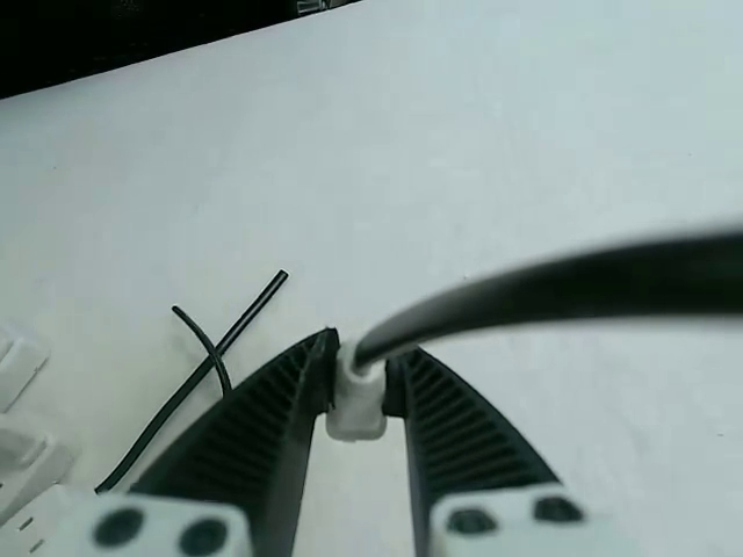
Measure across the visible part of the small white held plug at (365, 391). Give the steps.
Actual size ≈ 1.2 cm
Opposite edges: (334, 391), (384, 391)
Size in pixels = 384 - 334 = 50 px
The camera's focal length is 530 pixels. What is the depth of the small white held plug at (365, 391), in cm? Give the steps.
Depth = focal length × actual size / size in pixels = 530 × 1.2 / 50 = 12.7 cm
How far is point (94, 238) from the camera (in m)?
0.305
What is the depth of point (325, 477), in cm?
22.5
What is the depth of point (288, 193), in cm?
29.1
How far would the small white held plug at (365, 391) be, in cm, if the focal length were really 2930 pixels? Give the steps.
Depth = focal length × actual size / size in pixels = 2930 × 1.2 / 50 = 70.3 cm
